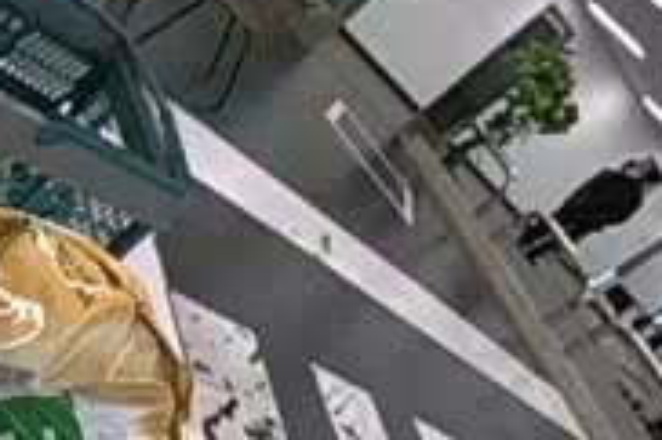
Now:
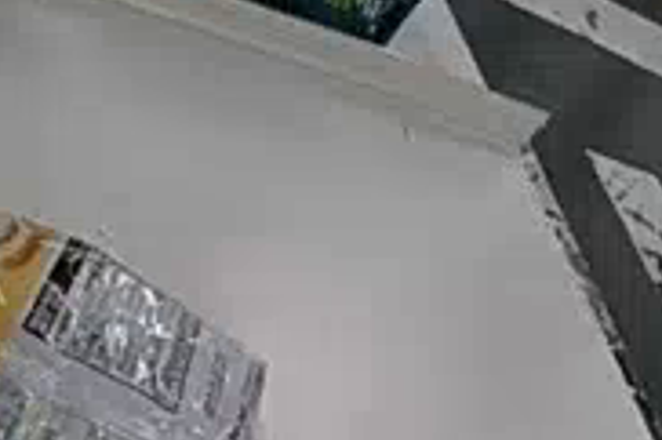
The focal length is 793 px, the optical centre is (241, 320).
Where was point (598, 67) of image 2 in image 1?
[324, 284]
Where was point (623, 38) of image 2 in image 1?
[349, 262]
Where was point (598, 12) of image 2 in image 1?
[330, 238]
